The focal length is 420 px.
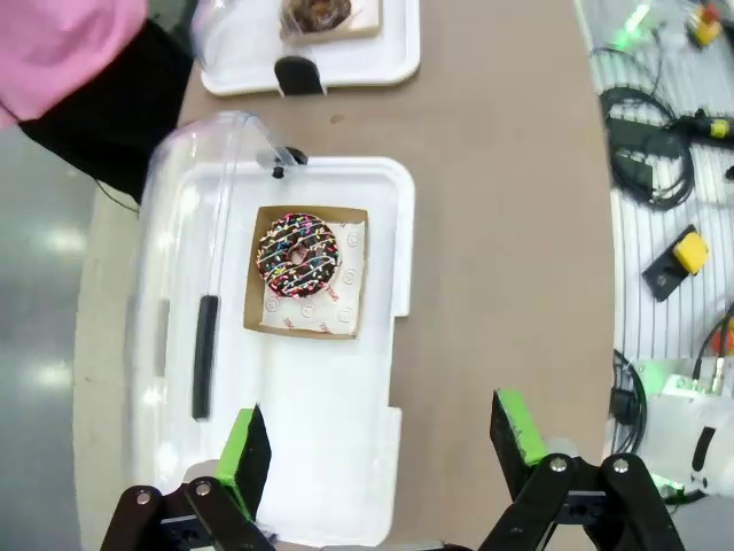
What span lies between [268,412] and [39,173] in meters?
2.235

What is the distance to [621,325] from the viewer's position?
0.572m

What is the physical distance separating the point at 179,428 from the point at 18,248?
7.311ft

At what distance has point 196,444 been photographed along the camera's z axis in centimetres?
29.3

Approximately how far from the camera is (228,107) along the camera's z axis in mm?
529

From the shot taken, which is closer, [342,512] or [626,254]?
[342,512]

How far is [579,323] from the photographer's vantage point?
0.441 meters

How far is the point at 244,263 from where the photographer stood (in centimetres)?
48.9

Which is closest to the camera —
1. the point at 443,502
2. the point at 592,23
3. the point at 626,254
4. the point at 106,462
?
the point at 443,502

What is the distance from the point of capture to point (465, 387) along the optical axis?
0.446 meters

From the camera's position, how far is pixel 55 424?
1481 mm

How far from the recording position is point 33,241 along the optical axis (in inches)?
65.22

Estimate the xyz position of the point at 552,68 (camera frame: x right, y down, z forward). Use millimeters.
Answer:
(257, -295, 484)

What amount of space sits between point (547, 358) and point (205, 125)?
427 mm

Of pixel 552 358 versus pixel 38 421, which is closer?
pixel 552 358

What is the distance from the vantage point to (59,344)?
5.055 ft

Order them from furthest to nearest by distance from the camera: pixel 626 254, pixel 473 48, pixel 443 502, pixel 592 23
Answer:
pixel 592 23 > pixel 626 254 > pixel 473 48 > pixel 443 502

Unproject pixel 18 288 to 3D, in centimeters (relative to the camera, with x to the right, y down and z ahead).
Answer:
(-182.8, 4.1, 162.8)

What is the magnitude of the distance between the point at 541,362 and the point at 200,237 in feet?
1.243

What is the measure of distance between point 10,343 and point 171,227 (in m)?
2.175

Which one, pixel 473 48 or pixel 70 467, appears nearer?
pixel 473 48

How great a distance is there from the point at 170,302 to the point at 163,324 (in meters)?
0.019

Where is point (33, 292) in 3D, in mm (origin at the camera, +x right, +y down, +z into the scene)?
(-1676, 56, 1608)
